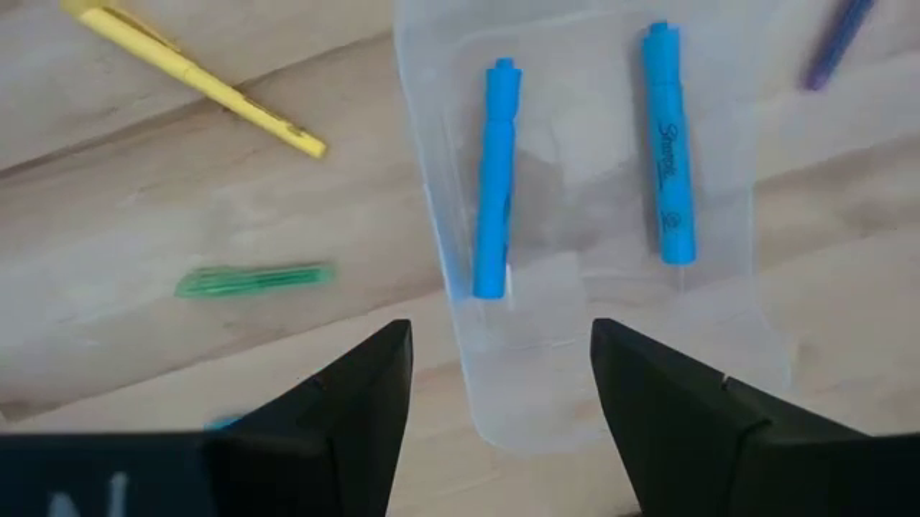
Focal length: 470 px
(1) Sideways, where's the yellow marker @ column 117, row 22 compared to the fingertips? Answer in a sentence.
Solution: The side offset from the fingertips to the yellow marker @ column 117, row 22 works out to 177 millimeters left.
(2) How far do you have to raise or lower the gripper, in its own frame, to point straight at the blue marker @ column 663, row 40? Answer in a sentence.
Solution: Relative to where the jaws point in the wrist view, the blue marker @ column 663, row 40 is 80 millimeters up.
(3) How far does the TCP still need to travel forward to reach the level of the blue marker @ column 663, row 40? Answer in a sentence.
Solution: Projected onto the approach axis, the distance from the fingertips to the blue marker @ column 663, row 40 comes to 144 millimeters.
(4) Depth of the yellow marker @ column 117, row 22 from the viewer? Answer in a sentence.
Solution: Relative to the camera, the yellow marker @ column 117, row 22 sits at a depth of 221 millimeters.
